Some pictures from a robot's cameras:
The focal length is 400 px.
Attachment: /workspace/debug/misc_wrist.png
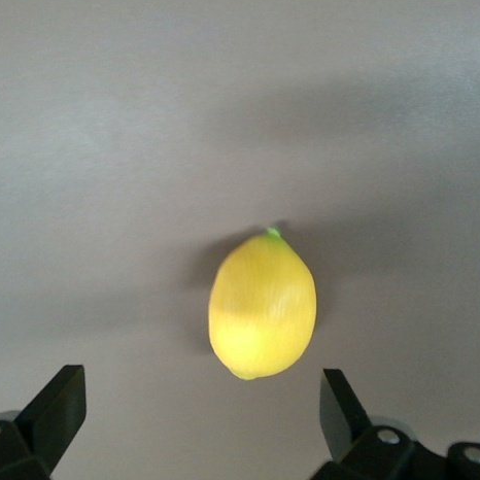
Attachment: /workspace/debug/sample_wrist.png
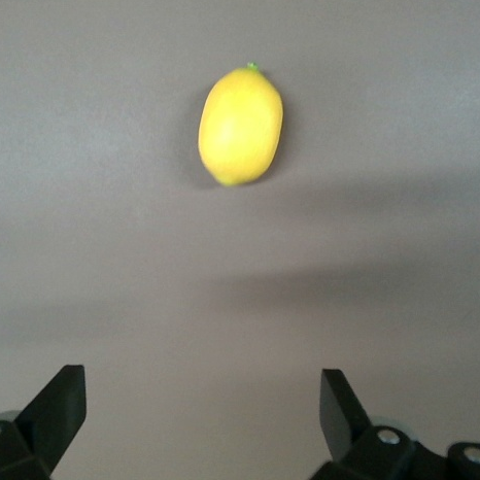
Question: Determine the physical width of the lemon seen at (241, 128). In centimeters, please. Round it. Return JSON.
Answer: {"estimate_cm": 6}

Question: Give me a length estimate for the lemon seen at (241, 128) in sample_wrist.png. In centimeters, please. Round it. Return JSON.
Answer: {"estimate_cm": 9}

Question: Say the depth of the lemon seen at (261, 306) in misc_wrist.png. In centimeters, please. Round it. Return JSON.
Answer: {"estimate_cm": 21}

